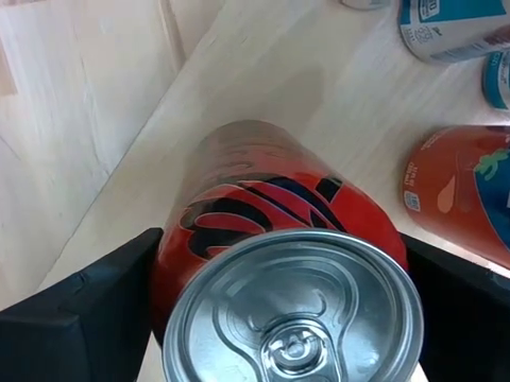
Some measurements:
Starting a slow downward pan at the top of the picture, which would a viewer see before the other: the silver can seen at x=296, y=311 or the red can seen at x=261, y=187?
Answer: the red can
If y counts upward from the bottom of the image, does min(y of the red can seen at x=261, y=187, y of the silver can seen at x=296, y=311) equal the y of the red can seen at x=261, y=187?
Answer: no
